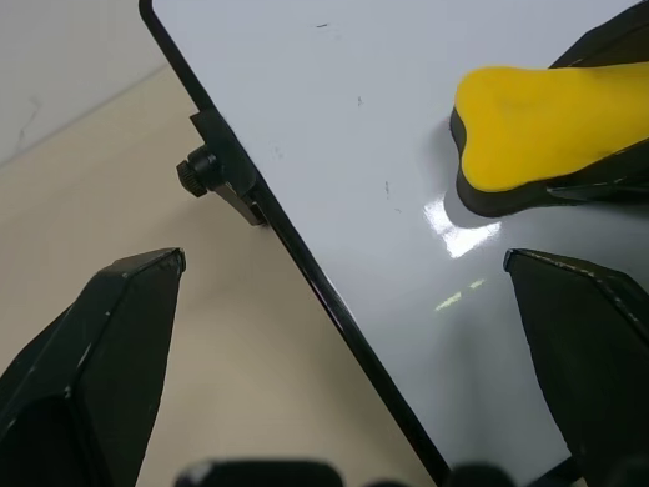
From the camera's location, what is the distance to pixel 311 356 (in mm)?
214

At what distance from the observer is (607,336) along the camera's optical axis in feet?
0.246

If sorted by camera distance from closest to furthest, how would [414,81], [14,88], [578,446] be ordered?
1. [578,446]
2. [414,81]
3. [14,88]

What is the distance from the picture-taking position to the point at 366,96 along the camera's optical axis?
0.151 meters

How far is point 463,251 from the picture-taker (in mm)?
136

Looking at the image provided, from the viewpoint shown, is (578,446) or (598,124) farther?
(598,124)

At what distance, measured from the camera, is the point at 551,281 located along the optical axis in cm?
9.2

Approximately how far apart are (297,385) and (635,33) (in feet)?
0.552

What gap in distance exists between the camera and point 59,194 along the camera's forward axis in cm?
32.3

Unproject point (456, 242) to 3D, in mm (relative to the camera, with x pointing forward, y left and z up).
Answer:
(137, -36, 0)

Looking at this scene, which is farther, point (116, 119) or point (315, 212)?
point (116, 119)

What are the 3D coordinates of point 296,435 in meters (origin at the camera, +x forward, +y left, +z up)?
(0.203, 0.012, -0.078)

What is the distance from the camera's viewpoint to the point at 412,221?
14.0cm

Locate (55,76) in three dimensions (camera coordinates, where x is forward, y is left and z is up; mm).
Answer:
(344, 196, 122)

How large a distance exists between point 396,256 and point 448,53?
0.068m

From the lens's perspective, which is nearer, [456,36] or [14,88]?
[456,36]

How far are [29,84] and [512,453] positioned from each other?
37.8 centimetres

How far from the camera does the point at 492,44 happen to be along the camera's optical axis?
0.500 ft

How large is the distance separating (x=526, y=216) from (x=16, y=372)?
12.4cm

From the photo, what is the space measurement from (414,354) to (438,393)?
0.011 meters

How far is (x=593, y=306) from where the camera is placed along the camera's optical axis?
78mm

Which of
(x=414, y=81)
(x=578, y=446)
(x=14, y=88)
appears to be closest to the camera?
(x=578, y=446)
